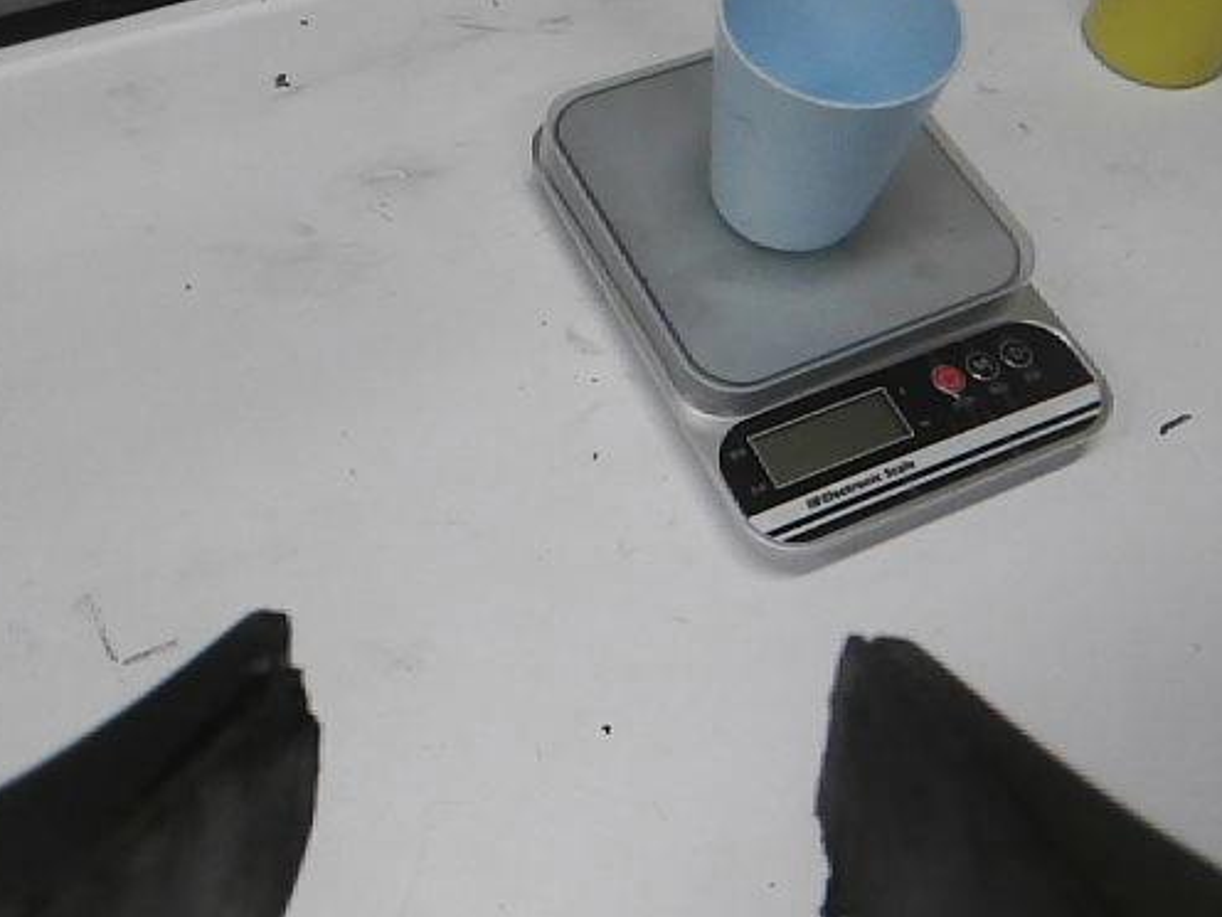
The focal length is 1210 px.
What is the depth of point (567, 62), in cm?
52.0
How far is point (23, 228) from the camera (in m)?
0.45
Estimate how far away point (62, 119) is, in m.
0.48
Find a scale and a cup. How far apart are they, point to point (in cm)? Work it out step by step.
Scale: pixel (865, 385), depth ≈ 41.8 cm
Cup: pixel (836, 30), depth ≈ 40.1 cm
Difference in the image plane ≈ 11.7 cm
Depth difference = 41.8 - 40.1 = 1.7 cm
Straight-line distance = √(difference in the image plane² + depth difference²) = √(11.7² + 1.7²) = 11.8 cm
